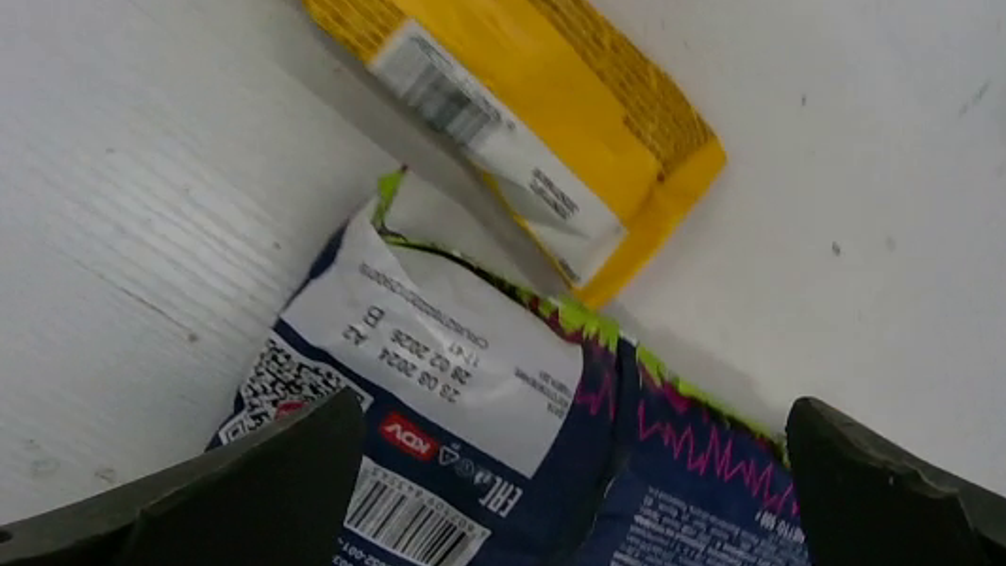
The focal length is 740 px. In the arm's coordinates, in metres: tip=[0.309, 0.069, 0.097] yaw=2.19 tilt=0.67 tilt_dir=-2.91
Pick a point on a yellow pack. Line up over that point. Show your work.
Yellow pack: pixel (589, 142)
Going straight down, the gripper lands at: (535, 352)
Gap right in the picture ≈ 0.018 m
Gap up in the picture ≈ 0.051 m
Picture right, in the arm's axes = (cos(yaw), sin(yaw)) = (cos(2.19), sin(2.19)) = (-0.580, 0.814)
Picture up, in the arm's axes = (-sin(yaw), cos(yaw)) = (-0.814, -0.580)
Move = gap right · picture right + gap up · picture up = 0.018 · (-0.580, 0.814) + 0.051 · (-0.814, -0.580) = (-0.052, -0.015) m
New position = tip + move = (0.309, 0.069) + (-0.052, -0.015) = (0.257, 0.054) m
Distance to move = √((-0.052)² + (-0.015)²) = 0.054 m
Lined up already (within 0.02 m)? 0.054 ≥ 0.02, so no
